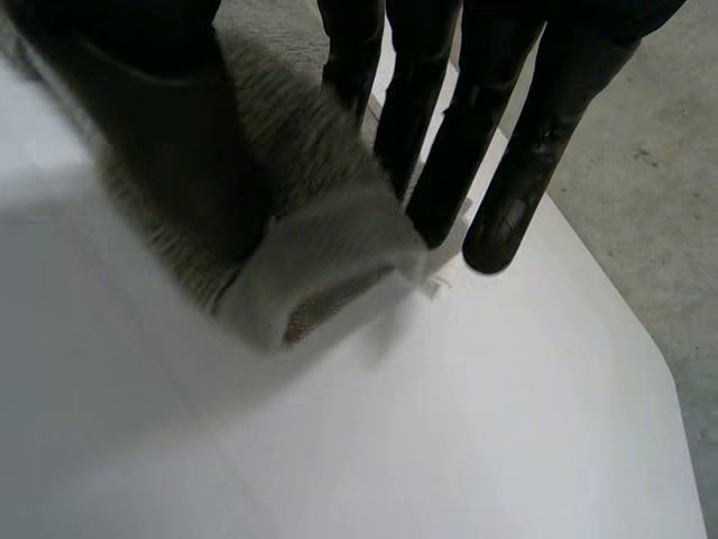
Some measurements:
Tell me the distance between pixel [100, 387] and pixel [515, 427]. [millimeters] 176 mm
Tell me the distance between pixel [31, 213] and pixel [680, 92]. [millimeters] 583 mm
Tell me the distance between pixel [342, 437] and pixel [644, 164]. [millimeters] 524 mm
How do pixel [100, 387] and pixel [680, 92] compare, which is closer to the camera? Pixel [100, 387]
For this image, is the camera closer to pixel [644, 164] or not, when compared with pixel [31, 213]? No
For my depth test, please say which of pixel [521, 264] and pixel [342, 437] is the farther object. Pixel [521, 264]
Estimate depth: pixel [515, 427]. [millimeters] 204 mm
